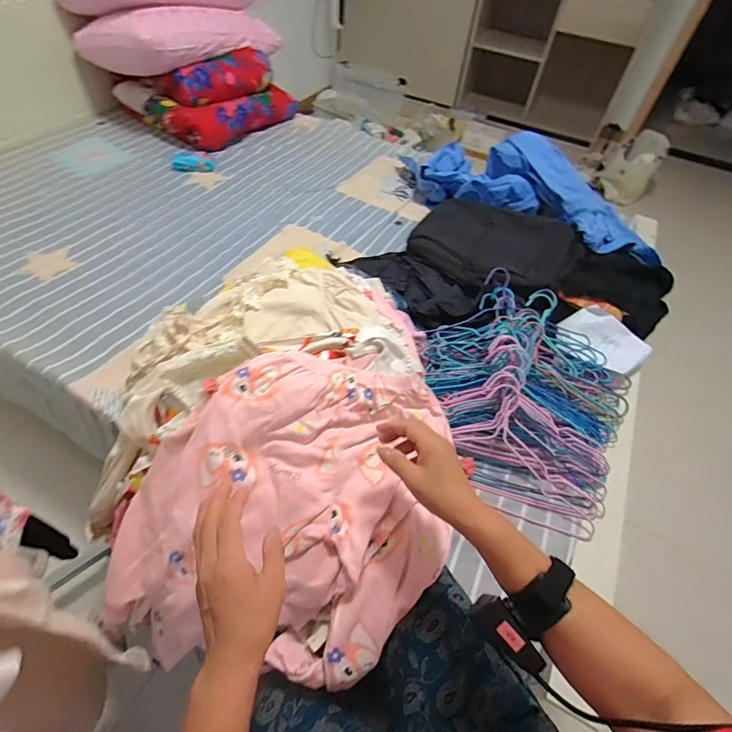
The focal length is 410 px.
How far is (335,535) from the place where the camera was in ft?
1.652

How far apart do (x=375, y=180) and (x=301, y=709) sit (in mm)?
1536

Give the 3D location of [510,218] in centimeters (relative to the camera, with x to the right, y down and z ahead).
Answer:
(41.7, -42.5, 118.2)

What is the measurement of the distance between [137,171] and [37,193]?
309 millimetres

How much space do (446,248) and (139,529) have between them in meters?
0.994

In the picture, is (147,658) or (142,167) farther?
(142,167)

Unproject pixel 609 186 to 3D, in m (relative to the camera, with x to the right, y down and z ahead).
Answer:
(1.410, -1.038, 2.371)

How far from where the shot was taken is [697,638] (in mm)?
1245

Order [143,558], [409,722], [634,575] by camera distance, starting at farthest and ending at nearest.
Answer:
[634,575], [143,558], [409,722]

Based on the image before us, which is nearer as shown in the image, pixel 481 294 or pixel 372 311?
pixel 372 311

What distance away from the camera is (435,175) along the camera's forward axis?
134.7 cm

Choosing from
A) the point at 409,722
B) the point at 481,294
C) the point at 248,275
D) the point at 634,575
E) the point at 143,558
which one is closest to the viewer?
the point at 409,722

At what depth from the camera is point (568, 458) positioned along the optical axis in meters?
0.804

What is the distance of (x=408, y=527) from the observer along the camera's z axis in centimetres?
52.1

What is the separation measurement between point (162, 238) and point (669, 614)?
1.962 meters

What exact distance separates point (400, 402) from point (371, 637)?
0.307 metres

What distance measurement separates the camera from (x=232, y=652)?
0.330 metres

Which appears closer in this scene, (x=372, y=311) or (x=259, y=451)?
(x=259, y=451)

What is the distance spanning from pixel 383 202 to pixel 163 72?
0.853 m

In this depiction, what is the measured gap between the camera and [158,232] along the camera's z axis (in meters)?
1.241

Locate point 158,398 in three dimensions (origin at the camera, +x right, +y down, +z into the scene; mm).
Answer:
(-290, 46, 571)

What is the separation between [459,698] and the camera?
448 millimetres

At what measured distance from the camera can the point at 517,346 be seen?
0.840 meters
